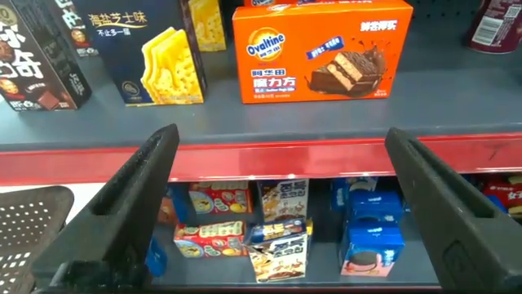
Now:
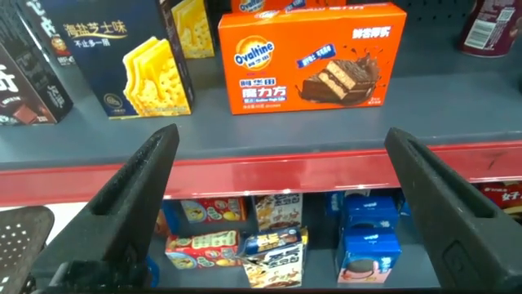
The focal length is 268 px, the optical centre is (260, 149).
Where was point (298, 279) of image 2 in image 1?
[302, 270]
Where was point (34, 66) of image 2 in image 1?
[58, 54]
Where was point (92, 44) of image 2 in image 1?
[114, 33]
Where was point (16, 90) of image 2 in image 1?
[41, 76]
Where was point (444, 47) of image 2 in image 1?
[451, 44]
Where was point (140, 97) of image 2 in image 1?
[156, 85]
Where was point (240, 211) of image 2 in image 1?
[246, 203]
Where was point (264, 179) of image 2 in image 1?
[273, 164]
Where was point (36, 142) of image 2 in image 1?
[58, 126]
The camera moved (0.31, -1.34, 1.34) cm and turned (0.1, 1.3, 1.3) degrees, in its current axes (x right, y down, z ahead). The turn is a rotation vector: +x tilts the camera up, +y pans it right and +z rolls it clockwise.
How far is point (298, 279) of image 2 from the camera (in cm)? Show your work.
In image 1: (302, 270)
Lens distortion: small
Corrected for the turn = (302, 270) rotated by (-0.1, -1.3, -1.3) degrees = (299, 269)
Parallax in y = 269 − 279 = -10 px
Pixels from centre = 269 − 149 = 120 px
Depth = (focal length × move down − pixels from centre × move ahead) ÷ parallax = (268 × (-1.34) − 120 × 1.34) ÷ (-10) = (-359.12 − 160.8) ÷ (-10) = -519.92 ÷ (-10) = 52.0 cm
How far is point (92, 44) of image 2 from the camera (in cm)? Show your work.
In image 1: (114, 33)
Lens distortion: small
Corrected for the turn = (114, 33) rotated by (-0.1, -1.3, -1.3) degrees = (103, 36)
Parallax in x = 103 − 92 = 11 px
Pixels from centre = 103 − 260 = -157 px
Depth = (focal length × move right − pixels from centre × move ahead) ÷ parallax = (268 × 0.31 − (-157) × 1.34) ÷ 11 = (83.08 − (-210.38)) ÷ 11 = 293.46 ÷ 11 = 26.7 cm
